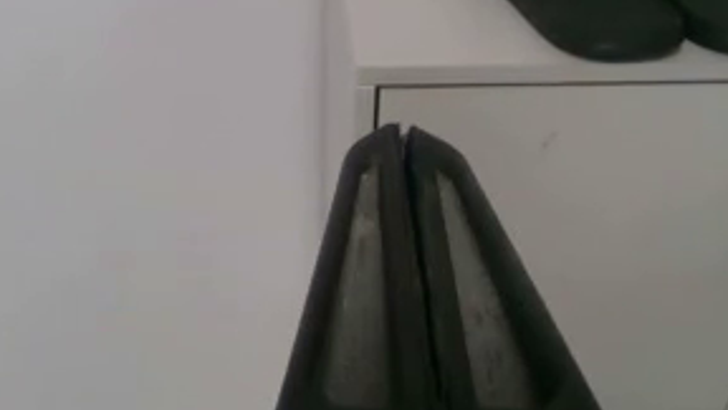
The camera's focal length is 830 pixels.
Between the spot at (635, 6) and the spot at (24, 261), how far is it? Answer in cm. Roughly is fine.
61 cm

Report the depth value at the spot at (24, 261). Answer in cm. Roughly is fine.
78 cm

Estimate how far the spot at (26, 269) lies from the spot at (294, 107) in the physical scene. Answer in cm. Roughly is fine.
31 cm

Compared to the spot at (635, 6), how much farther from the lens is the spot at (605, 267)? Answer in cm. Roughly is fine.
7 cm

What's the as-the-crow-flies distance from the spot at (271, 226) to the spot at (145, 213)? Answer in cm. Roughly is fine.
12 cm

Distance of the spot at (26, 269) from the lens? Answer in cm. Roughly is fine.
78 cm

